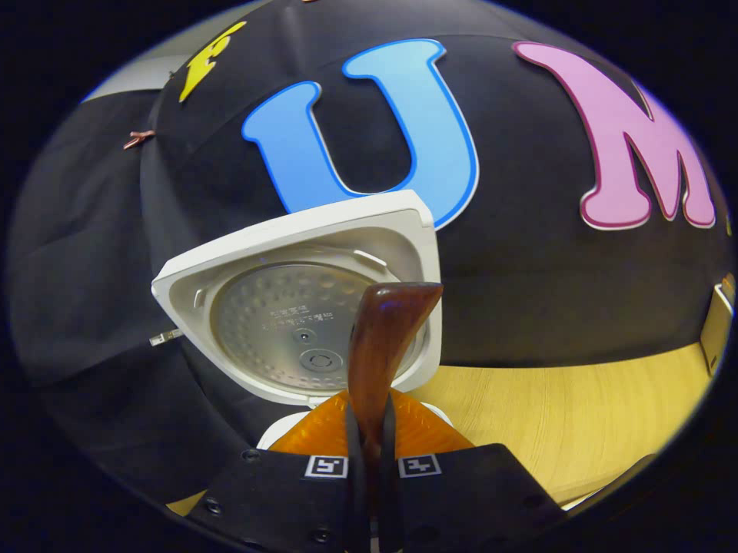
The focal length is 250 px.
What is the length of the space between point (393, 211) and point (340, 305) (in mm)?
78

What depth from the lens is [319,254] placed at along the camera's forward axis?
13.5 cm

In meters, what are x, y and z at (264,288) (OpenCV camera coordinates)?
(-0.067, 0.008, 0.149)

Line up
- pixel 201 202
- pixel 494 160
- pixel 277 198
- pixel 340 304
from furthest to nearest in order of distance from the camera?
pixel 201 202
pixel 277 198
pixel 494 160
pixel 340 304

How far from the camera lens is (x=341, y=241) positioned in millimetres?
133

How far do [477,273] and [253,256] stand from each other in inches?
10.62

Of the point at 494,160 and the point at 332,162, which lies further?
the point at 332,162

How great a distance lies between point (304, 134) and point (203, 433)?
2.928 feet

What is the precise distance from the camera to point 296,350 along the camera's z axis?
184 millimetres

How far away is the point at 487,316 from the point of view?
1.117 feet

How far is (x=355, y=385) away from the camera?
9.5cm

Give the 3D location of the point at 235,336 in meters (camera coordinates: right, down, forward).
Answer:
(-0.109, 0.055, 0.174)

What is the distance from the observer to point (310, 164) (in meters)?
0.28

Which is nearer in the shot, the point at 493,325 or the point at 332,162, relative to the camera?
the point at 332,162

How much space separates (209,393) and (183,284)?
1.625ft

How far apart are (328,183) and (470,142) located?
0.587 feet

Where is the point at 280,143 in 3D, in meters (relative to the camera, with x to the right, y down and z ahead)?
(-0.117, -0.205, 0.270)

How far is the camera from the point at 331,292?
0.15 metres

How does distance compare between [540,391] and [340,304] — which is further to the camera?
[540,391]

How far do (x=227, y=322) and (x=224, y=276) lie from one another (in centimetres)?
5.1

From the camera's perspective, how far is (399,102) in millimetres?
202

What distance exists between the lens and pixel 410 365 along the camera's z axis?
0.20 meters

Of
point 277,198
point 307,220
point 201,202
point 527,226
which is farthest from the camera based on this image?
point 201,202
